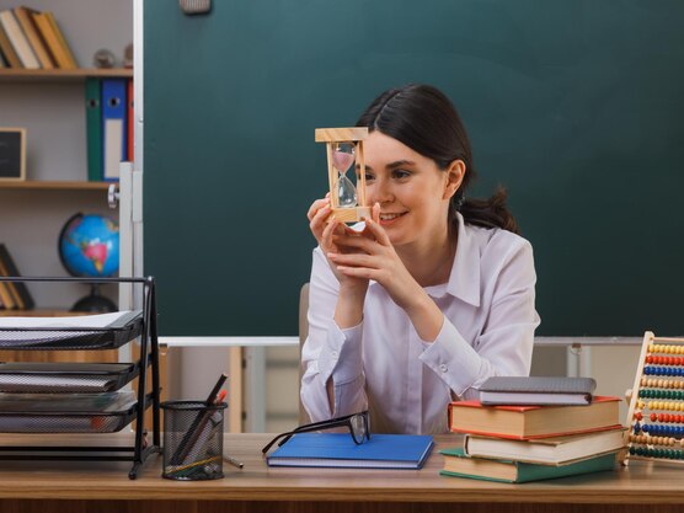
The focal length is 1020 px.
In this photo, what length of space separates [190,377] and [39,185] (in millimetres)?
1077

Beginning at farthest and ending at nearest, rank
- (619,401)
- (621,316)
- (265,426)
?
(265,426) → (621,316) → (619,401)

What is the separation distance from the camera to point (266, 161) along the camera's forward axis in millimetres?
2977

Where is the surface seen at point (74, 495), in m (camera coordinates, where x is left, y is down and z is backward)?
(0.34, 0.31, -1.31)

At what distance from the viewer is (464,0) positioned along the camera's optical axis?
2.96m

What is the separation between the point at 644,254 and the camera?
2.95 metres

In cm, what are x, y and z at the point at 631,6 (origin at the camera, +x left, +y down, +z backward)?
(-83, -72, -295)

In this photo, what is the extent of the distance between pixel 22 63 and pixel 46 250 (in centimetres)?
84

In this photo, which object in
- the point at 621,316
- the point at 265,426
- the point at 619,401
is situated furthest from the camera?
the point at 265,426

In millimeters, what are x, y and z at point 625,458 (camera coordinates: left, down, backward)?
(-407, 289, -1467)

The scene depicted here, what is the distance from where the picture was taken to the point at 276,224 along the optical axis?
298cm

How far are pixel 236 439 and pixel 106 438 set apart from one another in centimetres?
22

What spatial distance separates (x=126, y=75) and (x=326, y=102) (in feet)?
5.23

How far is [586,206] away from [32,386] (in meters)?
1.95

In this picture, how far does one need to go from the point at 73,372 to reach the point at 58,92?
341cm

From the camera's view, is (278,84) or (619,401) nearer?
(619,401)

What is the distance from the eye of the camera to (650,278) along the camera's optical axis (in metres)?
2.95

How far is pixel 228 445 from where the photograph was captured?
1.61 m

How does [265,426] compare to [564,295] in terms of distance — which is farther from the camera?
[265,426]

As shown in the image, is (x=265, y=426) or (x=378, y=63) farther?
(x=265, y=426)

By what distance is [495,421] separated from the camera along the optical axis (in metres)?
1.35

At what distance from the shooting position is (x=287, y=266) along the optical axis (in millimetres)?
2989

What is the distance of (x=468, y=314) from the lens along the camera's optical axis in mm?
2114
